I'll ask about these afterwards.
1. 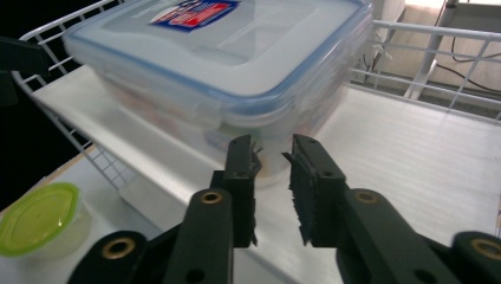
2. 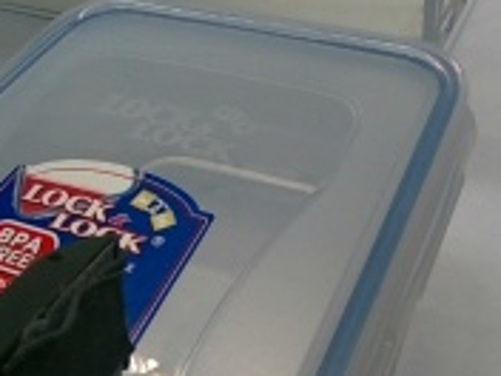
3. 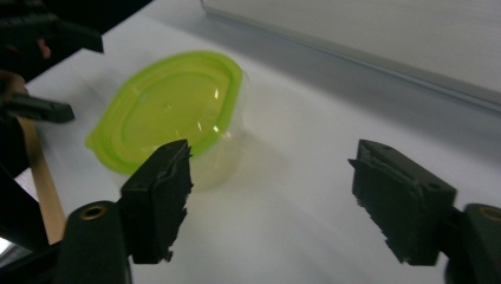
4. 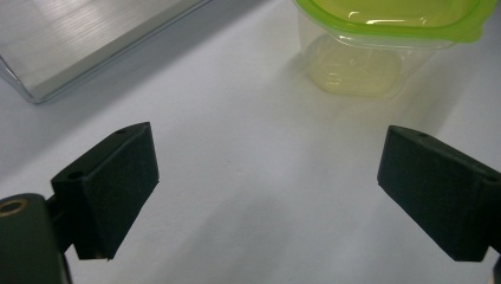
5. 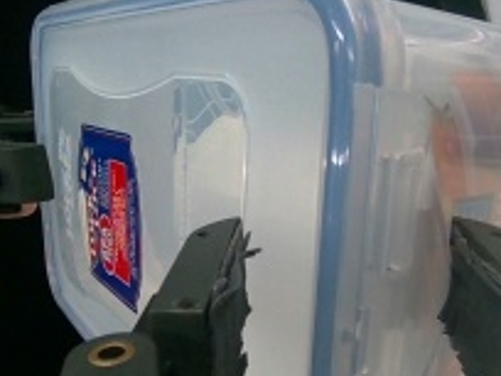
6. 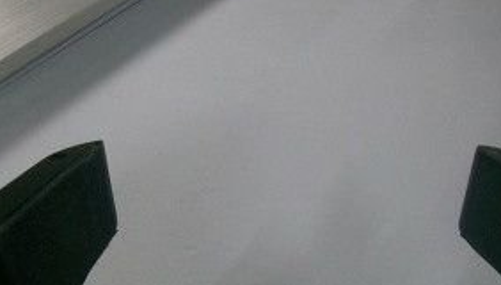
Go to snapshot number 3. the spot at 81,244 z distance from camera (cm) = 6
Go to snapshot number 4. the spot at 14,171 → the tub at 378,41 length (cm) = 22
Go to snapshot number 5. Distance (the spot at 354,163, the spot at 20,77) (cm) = 116
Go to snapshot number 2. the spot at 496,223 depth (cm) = 20
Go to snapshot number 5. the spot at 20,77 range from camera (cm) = 114
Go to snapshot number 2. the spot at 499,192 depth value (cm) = 21
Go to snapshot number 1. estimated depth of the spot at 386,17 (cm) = 137
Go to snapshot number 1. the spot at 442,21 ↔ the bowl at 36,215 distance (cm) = 170
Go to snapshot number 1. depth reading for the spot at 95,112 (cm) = 23
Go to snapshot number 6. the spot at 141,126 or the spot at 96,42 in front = spot at 141,126
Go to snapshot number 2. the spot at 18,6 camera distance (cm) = 33
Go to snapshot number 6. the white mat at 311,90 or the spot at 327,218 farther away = white mat at 311,90
